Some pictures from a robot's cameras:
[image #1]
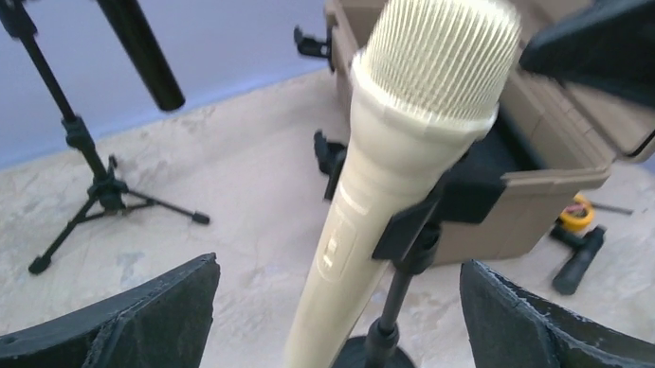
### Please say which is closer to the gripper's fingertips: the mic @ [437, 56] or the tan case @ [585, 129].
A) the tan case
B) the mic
B

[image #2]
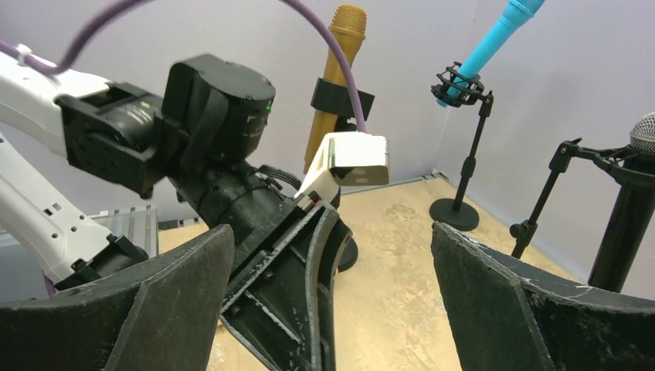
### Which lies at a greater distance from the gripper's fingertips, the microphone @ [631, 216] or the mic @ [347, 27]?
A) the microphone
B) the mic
A

